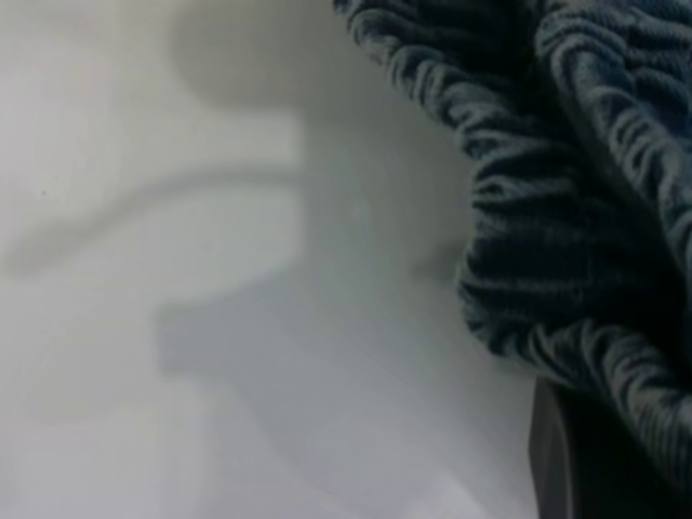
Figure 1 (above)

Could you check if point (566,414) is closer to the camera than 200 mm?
yes

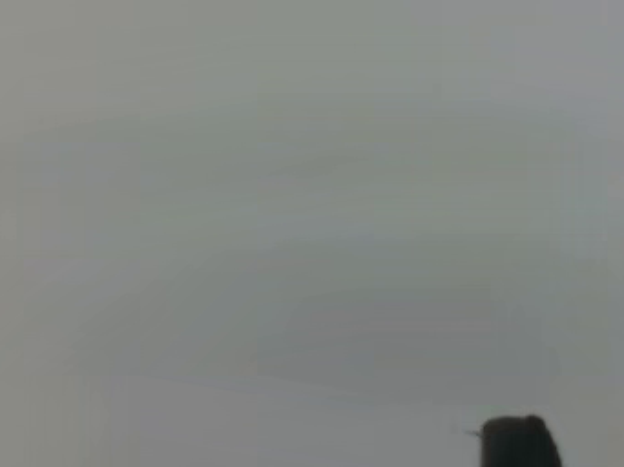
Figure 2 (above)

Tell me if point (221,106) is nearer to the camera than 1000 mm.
yes

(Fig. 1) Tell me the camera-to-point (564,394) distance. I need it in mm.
Looks like 115 mm.

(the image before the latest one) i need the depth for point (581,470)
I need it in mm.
92 mm from the camera.

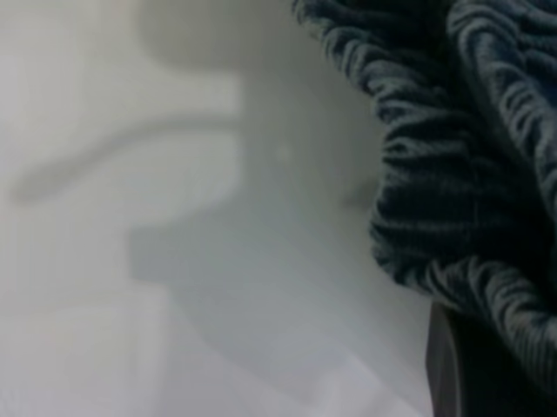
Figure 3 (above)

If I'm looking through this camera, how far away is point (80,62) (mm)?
It's 247 mm away.

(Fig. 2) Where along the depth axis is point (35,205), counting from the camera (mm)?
About 437 mm from the camera.

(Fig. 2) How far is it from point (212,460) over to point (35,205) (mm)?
Estimated: 123 mm.

